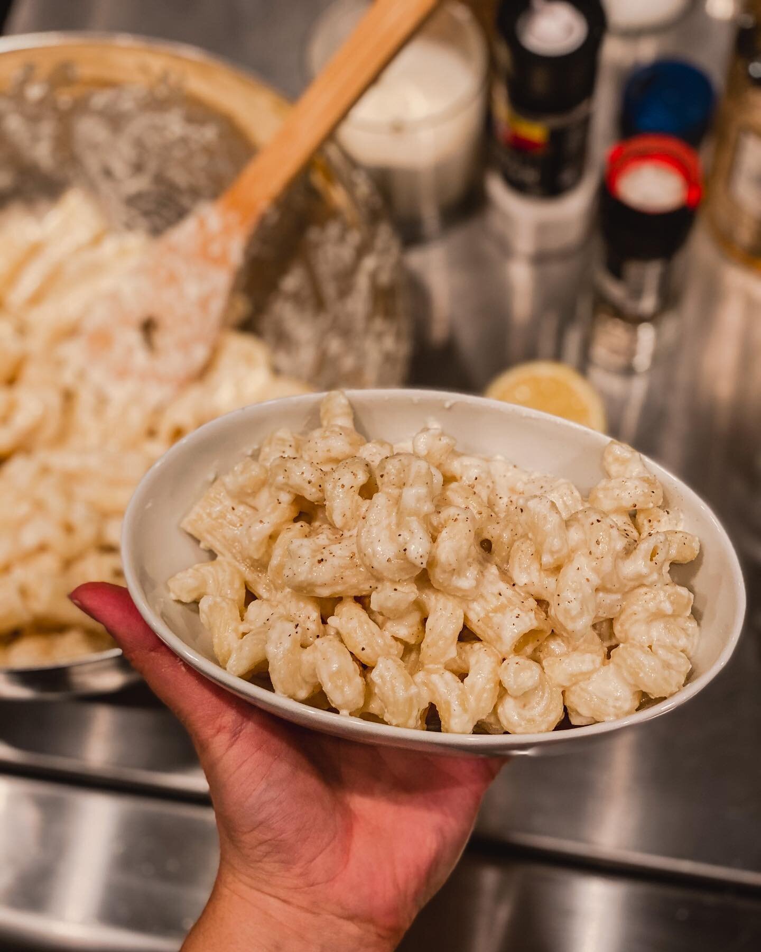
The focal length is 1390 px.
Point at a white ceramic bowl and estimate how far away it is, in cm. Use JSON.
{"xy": [398, 423], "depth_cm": 50.5}
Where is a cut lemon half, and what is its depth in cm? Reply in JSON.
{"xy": [551, 392], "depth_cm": 64.9}
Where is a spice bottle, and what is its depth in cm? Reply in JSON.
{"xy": [642, 247], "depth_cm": 64.9}
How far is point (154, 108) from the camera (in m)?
0.695
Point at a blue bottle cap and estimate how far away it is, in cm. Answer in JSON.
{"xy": [668, 101], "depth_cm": 71.5}
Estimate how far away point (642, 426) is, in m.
0.702
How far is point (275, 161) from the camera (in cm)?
63.5
